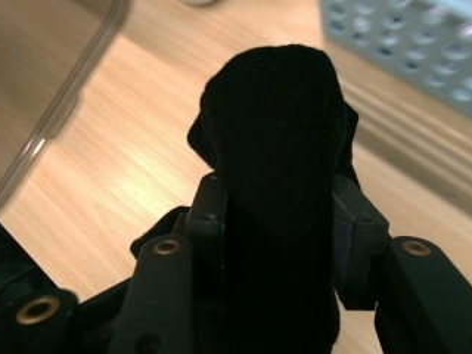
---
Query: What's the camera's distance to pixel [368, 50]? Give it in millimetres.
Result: 180 mm
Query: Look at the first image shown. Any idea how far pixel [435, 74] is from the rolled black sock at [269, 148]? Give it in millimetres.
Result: 124 mm
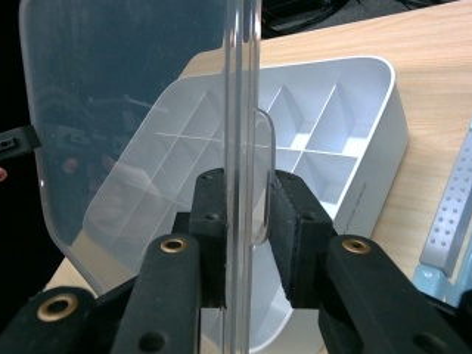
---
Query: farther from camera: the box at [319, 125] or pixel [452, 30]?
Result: pixel [452, 30]
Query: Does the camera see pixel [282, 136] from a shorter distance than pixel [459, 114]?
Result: no
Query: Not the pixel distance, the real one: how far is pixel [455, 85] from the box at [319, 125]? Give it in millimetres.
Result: 127 mm
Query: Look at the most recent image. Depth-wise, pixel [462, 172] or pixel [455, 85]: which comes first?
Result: pixel [462, 172]
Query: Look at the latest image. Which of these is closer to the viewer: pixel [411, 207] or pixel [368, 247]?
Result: pixel [368, 247]
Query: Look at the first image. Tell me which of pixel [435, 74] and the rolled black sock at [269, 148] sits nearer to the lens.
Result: the rolled black sock at [269, 148]
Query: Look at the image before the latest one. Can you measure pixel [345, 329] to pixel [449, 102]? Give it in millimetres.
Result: 139 mm
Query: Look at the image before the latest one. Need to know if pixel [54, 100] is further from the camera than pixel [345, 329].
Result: yes
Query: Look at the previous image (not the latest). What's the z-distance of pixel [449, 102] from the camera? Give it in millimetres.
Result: 171 mm
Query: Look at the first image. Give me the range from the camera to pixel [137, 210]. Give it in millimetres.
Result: 226 mm
